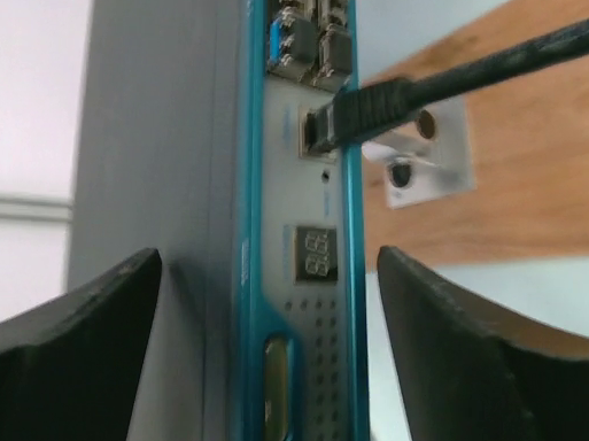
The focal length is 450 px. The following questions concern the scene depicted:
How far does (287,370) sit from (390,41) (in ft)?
1.531

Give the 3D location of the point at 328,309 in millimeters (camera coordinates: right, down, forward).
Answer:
(8, 21, 107)

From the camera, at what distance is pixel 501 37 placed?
1.239 ft

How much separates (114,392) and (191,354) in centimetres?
2.2

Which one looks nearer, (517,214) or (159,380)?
(159,380)

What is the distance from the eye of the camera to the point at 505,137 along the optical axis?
1.202 feet

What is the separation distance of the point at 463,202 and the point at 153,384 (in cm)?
31.9

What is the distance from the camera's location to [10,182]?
526mm

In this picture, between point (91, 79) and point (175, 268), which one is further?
point (91, 79)

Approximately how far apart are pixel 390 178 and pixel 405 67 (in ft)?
0.387

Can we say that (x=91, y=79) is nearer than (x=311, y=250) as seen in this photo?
No

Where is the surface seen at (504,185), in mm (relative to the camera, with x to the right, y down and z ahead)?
(168, -28, 364)

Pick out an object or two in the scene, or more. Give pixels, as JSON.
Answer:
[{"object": "black cable", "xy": [522, 51]}]

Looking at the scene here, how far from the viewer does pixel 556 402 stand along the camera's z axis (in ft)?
0.191

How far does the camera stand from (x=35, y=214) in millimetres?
549

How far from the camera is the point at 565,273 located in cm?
32.5

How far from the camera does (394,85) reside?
10.3 cm

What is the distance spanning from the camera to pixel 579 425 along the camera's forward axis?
59mm
